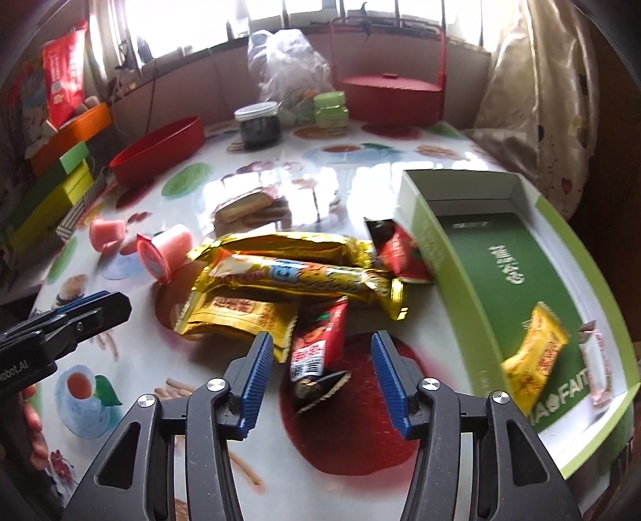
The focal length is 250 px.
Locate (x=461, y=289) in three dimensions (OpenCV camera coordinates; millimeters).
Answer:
(78, 9, 120)

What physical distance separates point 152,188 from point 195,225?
0.183 meters

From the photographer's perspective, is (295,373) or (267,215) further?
(267,215)

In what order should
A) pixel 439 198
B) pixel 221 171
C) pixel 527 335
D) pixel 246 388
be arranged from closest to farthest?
pixel 246 388 → pixel 527 335 → pixel 439 198 → pixel 221 171

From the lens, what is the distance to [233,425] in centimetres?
6.2

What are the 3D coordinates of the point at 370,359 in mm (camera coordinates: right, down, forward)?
(29, 49, 131)

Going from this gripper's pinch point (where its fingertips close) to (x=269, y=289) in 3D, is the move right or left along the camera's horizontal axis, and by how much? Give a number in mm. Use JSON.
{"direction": "left", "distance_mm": 31}

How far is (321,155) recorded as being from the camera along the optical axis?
0.293 m

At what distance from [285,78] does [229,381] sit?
0.469 meters

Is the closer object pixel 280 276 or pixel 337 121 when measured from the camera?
pixel 280 276

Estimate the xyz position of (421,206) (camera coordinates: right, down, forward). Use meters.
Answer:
(0.071, -0.046, 0.157)

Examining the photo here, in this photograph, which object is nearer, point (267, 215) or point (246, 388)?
point (246, 388)

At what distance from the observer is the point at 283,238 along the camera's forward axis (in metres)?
0.160

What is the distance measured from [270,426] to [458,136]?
1.576 feet

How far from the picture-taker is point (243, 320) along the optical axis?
131 millimetres

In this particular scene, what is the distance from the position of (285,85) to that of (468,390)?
0.494 metres

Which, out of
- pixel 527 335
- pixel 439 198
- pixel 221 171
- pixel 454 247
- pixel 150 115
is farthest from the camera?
pixel 150 115

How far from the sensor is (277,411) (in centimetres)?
11.7

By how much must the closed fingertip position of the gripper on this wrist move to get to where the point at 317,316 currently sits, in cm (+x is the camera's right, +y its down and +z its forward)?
(-0.2, -1.2, 0.8)

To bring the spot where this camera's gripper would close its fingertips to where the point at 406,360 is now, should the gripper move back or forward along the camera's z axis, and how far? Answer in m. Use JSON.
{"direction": "back", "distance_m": 0.036}

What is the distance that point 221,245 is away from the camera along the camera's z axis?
0.548 feet

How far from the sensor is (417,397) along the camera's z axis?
71 mm

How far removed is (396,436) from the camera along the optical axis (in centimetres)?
10.2

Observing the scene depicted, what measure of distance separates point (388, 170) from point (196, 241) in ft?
0.713

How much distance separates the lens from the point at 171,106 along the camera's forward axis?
46.0cm

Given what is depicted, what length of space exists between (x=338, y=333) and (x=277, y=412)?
0.055 m

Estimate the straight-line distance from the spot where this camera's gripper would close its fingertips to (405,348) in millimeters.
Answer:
49
